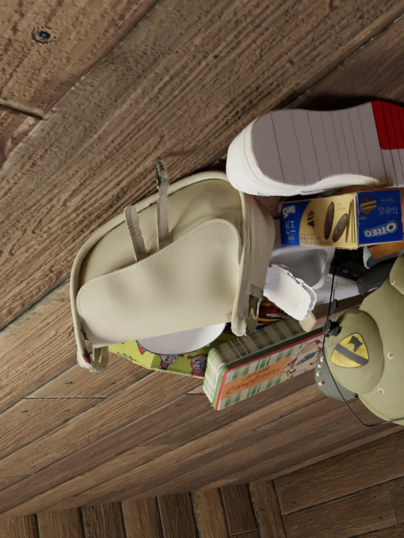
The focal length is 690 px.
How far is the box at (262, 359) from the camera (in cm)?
103.8
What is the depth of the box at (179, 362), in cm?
103.8
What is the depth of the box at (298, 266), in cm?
89.9
